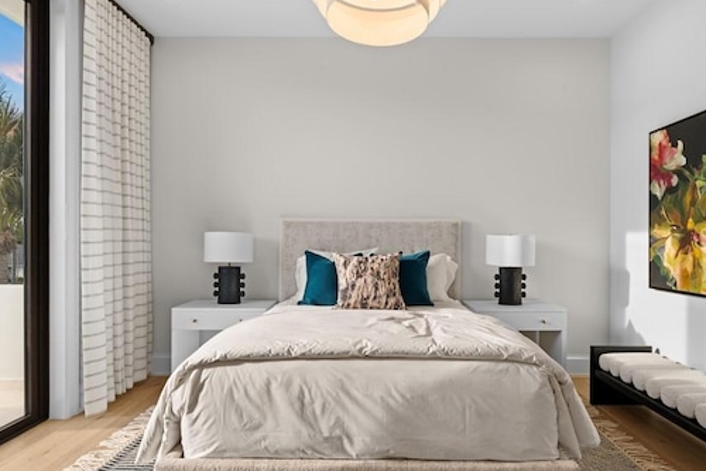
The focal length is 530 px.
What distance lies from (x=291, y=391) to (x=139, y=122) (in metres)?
2.97

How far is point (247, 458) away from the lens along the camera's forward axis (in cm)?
182

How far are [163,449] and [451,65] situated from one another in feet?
11.5

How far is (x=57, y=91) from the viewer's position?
328cm

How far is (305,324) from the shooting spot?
235 cm

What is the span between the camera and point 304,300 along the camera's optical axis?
3.53 metres

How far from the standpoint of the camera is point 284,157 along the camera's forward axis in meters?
4.30

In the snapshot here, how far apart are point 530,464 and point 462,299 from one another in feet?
8.21

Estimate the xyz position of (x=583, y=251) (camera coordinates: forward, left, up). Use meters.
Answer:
(4.21, -1.88, -0.13)

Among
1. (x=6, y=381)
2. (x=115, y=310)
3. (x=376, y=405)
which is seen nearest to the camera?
(x=376, y=405)

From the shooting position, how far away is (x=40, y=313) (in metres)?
3.20

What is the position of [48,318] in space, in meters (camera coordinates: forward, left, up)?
(3.27, 1.83, -0.50)

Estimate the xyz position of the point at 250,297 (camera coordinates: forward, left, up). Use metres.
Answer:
(4.32, 0.83, -0.50)

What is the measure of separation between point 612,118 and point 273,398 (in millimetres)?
3647

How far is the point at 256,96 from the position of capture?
170 inches

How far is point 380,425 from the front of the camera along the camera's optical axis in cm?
180

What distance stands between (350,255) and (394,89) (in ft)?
4.89

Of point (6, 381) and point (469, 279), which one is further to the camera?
point (469, 279)

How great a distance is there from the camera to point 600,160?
4201 millimetres

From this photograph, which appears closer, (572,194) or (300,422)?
(300,422)

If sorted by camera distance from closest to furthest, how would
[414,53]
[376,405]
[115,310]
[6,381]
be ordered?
[376,405] → [6,381] → [115,310] → [414,53]

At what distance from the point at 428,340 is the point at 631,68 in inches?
119

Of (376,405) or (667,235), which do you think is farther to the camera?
(667,235)
